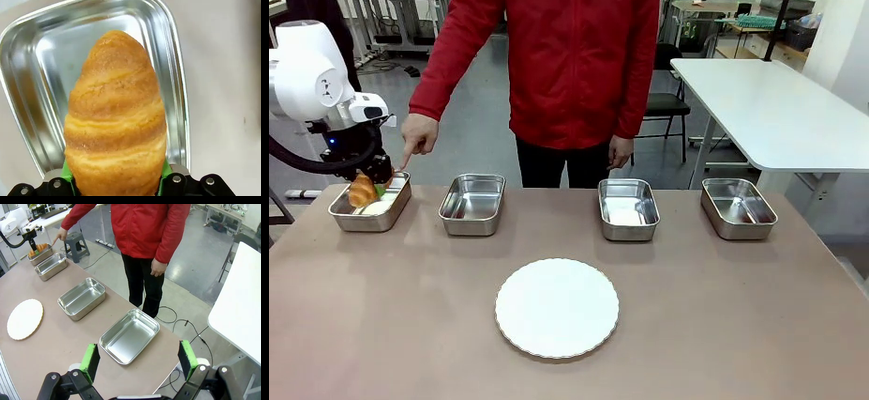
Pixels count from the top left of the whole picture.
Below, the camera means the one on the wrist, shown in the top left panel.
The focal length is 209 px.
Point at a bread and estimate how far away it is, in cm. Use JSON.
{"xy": [114, 130], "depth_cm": 9.7}
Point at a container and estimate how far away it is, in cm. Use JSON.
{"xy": [26, 67], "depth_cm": 17.2}
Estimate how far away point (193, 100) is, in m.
0.198
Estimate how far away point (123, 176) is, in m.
0.098
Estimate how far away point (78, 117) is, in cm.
10.4
